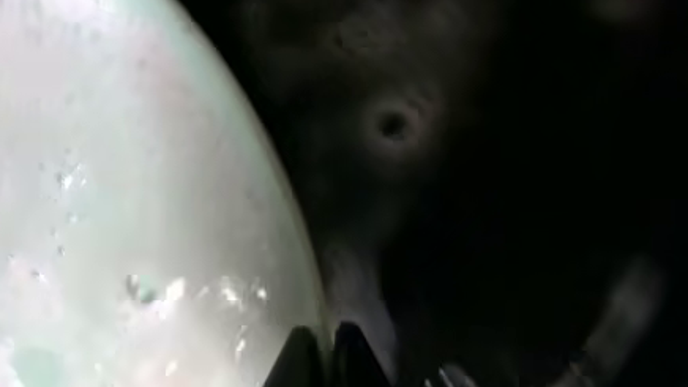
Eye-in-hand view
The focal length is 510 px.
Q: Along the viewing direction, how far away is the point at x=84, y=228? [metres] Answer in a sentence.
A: The point at x=84, y=228 lies at roughly 0.102 metres from the camera.
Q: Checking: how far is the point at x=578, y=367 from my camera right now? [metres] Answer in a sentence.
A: The distance between the lens and the point at x=578, y=367 is 0.128 metres.
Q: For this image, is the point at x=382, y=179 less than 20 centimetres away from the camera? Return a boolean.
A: True
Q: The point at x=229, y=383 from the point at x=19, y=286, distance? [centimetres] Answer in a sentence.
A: A string stretched from the point at x=229, y=383 to the point at x=19, y=286 would measure 4.9 centimetres.
